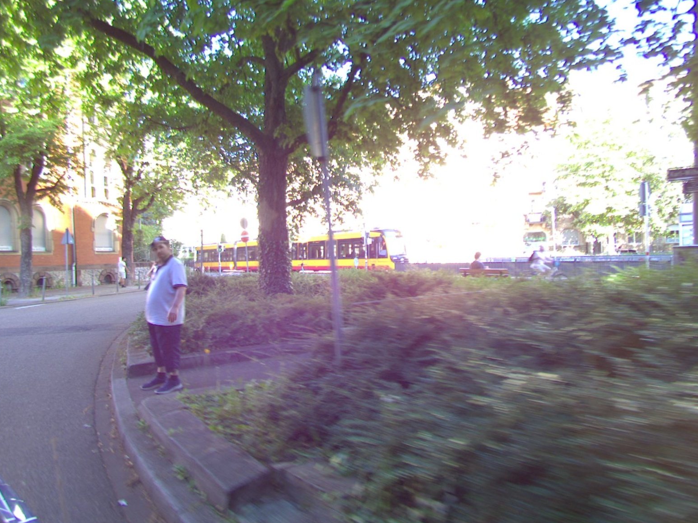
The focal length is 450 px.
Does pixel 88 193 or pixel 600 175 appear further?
pixel 600 175

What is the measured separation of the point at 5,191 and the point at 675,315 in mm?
24112

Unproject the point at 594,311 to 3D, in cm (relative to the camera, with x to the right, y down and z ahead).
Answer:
(172, 34, 316)

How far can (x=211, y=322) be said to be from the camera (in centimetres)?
680

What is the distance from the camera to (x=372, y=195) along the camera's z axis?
2086cm

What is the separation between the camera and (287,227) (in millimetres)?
10279

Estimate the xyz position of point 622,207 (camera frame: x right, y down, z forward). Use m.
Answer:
(21.14, -4.03, 34.84)

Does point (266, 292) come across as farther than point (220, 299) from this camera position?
Yes

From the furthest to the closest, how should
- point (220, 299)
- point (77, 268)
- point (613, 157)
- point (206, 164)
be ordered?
point (613, 157), point (77, 268), point (206, 164), point (220, 299)

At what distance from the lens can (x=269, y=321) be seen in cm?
654

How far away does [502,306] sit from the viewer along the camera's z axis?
3709 mm

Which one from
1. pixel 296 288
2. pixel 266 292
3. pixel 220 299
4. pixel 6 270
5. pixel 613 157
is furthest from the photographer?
pixel 613 157

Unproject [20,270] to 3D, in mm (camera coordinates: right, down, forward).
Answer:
(-14742, 396, 20067)

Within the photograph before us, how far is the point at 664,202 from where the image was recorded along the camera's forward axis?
108ft

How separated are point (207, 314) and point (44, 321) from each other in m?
8.29

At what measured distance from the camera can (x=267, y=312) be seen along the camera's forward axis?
22.7 ft

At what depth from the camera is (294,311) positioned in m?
7.00

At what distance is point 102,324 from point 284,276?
5162 mm

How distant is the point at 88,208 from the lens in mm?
27697

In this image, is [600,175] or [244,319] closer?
[244,319]

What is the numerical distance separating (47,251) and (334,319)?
2481 cm

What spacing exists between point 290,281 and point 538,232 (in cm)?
5043

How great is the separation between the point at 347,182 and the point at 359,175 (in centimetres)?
384
